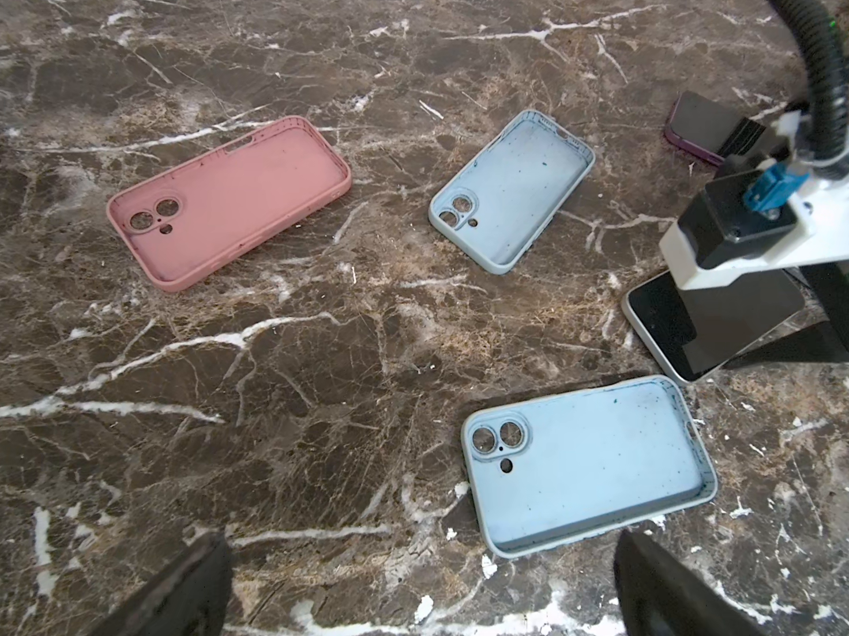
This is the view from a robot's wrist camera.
On which side should I place a label so it stays clear of the phone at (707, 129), left or right? Answer in JSON.
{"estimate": "left"}
If this photo were rotated 90 degrees counterclockwise, would the pink case at (195, 216) end up nearer the top or bottom? Answer in JSON.
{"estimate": "bottom"}
